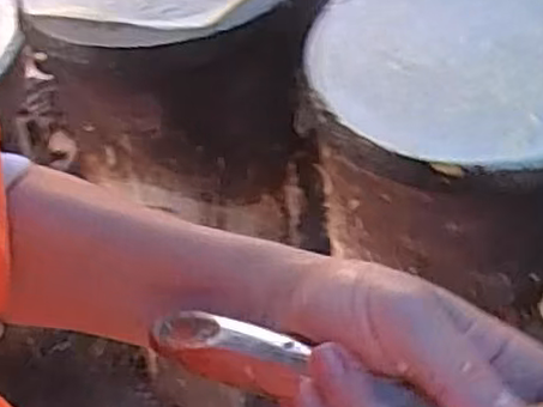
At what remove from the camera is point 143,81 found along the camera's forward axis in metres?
0.952

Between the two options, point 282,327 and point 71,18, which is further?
point 71,18

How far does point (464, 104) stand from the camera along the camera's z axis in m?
0.758

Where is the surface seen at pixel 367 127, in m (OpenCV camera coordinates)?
(0.090, -0.070, 0.753)

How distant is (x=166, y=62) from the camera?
0.919m

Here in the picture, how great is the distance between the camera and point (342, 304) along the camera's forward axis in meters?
0.253

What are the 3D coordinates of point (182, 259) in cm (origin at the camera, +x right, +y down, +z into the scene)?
(-3.5, 2.2, 31.4)

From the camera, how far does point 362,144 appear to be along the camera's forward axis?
760 mm

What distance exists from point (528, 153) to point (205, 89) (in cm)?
39.2

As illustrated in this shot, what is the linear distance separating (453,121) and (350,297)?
1.716ft

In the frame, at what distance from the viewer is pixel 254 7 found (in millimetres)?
933

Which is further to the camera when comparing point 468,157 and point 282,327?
point 468,157

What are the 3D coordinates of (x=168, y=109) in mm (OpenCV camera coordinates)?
(-127, -114, 982)

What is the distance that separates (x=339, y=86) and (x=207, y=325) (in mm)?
560

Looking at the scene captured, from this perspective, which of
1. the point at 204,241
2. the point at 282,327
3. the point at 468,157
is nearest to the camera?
the point at 282,327

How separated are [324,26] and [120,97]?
0.894 ft

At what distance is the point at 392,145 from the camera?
0.733 m

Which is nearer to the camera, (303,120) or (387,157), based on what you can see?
(387,157)

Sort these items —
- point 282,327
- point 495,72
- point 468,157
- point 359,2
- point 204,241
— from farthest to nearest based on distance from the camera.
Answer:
point 359,2, point 495,72, point 468,157, point 204,241, point 282,327

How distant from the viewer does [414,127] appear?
0.741 metres

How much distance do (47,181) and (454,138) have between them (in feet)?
1.506

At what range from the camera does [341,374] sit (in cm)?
23.6

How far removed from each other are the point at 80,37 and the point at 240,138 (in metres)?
0.222
